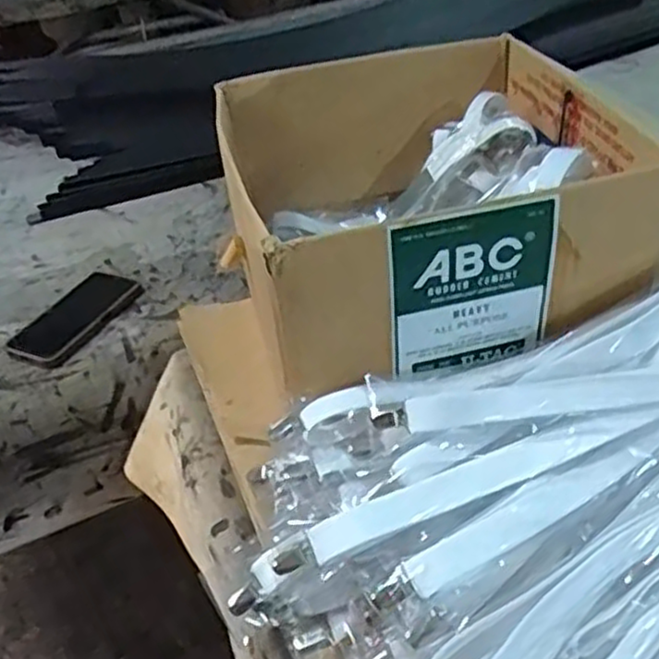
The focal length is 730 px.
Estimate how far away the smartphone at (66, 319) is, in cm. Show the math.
Edge pixels: (23, 361), (124, 277)
True span parallel to the image plane ≈ 15.7 cm
Span in the image = √((124 − 23)² + (361 − 277)²) = 131 px
Distance = focal length × true span / span in the image = 730 × 15.7 / 131 = 87.5 cm
